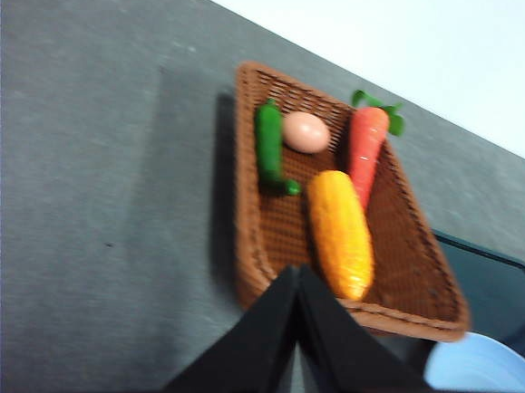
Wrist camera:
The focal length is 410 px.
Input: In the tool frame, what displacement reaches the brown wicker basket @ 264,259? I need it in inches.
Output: left 0.8, down 2.6, forward 4.5
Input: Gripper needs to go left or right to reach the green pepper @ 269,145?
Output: left
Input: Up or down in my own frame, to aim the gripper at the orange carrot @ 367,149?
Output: down
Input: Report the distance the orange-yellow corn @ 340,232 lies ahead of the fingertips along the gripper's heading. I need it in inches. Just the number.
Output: 7.6
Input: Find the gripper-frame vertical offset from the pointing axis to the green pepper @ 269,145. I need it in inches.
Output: down 1.5
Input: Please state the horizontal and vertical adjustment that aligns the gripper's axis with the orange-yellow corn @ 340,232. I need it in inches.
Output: right 1.3, down 3.5
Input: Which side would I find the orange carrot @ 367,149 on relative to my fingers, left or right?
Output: right
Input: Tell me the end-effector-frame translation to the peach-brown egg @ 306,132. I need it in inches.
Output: right 0.3, down 1.5, forward 12.9
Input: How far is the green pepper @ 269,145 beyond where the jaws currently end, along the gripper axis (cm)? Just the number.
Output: 27.8
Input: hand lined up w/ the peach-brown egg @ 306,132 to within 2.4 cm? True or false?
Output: False.
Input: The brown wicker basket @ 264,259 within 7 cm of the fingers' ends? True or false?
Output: False.
